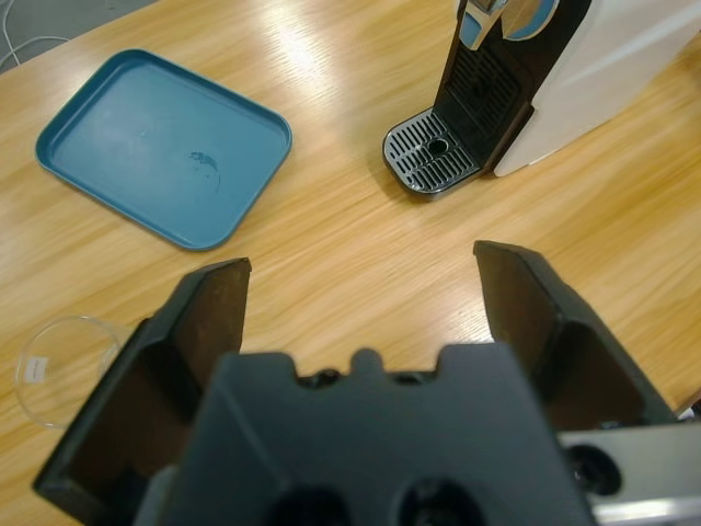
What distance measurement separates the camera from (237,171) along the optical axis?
335 mm

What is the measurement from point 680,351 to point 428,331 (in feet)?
0.781

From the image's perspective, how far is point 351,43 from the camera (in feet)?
1.242

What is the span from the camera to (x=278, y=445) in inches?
1.78

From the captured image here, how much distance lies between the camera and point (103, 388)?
6.3 cm

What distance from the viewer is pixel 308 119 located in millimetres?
352

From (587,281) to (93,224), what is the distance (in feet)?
1.598

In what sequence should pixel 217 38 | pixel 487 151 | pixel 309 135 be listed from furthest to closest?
pixel 217 38, pixel 309 135, pixel 487 151

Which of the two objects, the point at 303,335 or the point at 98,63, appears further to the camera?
the point at 98,63

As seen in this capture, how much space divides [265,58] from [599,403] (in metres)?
0.443

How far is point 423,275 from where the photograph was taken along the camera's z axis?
313 millimetres

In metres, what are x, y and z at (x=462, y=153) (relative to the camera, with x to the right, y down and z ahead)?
(0.102, -0.127, 0.318)

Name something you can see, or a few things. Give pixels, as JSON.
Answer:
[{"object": "clear glass", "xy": [60, 367]}]

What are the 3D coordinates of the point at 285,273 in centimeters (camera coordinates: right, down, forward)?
(-7.0, -1.0, 31.2)

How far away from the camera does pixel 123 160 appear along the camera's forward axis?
1.101ft

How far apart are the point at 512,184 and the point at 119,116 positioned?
425mm

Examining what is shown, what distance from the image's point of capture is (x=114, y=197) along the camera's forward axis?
32.5 centimetres

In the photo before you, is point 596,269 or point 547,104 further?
point 596,269
